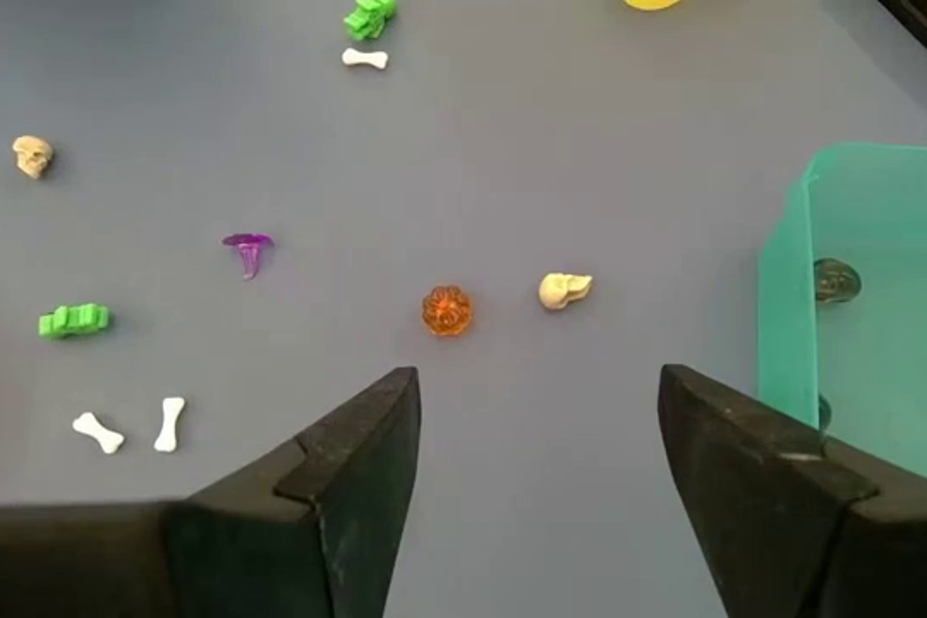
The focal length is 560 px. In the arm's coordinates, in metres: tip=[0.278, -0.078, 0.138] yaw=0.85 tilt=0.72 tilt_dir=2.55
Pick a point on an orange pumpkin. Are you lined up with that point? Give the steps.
Orange pumpkin: pixel (447, 309)
Where the gripper would land, going straight down: (549, 462)
Offset right in the image ~ -0.044 m
Offset up in the image ~ 0.068 m
Image right, in the arm's axes = (cos(yaw), sin(yaw)) = (cos(0.85), sin(0.85)) = (0.660, 0.751)
Image up, in the arm's axes = (-sin(yaw), cos(yaw)) = (-0.751, 0.660)
Move = offset right * image right + offset up * image up = -0.044 * (0.660, 0.751) + 0.068 * (-0.751, 0.660) = (-0.080, 0.012) m
New position = tip + move = (0.278, -0.078) + (-0.080, 0.012) = (0.198, -0.066) m
Distance to move = sqrt((-0.080)**2 + 0.012**2) = 0.081 m
Lined up (within 0.02 m)? 0.081 >= 0.02, so no
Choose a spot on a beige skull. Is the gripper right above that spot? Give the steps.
Beige skull: pixel (565, 290)
Where the gripper would land, going straight down: (549, 462)
Offset right in the image ~ 0.010 m
Offset up in the image ~ 0.074 m
Image right, in the arm's axes = (cos(yaw), sin(yaw)) = (cos(0.85), sin(0.85)) = (0.660, 0.751)
Image up, in the arm's axes = (-sin(yaw), cos(yaw)) = (-0.751, 0.660)
Move = offset right * image right + offset up * image up = 0.010 * (0.660, 0.751) + 0.074 * (-0.751, 0.660) = (-0.049, 0.056) m
New position = tip + move = (0.278, -0.078) + (-0.049, 0.056) = (0.229, -0.022) m
Distance to move = sqrt((-0.049)**2 + 0.056**2) = 0.074 m
Lined up (within 0.02 m)? 0.074 >= 0.02, so no
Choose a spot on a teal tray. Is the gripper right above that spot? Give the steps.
Teal tray: pixel (902, 258)
Where the gripper would land, going straight down: (549, 462)
Offset right in the image ~ 0.164 m
Offset up in the image ~ 0.088 m
Image right, in the arm's axes = (cos(yaw), sin(yaw)) = (cos(0.85), sin(0.85)) = (0.660, 0.751)
Image up, in the arm's axes = (-sin(yaw), cos(yaw)) = (-0.751, 0.660)
Move = offset right * image right + offset up * image up = 0.164 * (0.660, 0.751) + 0.088 * (-0.751, 0.660) = (0.042, 0.181) m
New position = tip + move = (0.278, -0.078) + (0.042, 0.181) = (0.320, 0.103) m
Distance to move = sqrt(0.042**2 + 0.181**2) = 0.186 m
Lined up (within 0.02 m)? 0.186 >= 0.02, so no
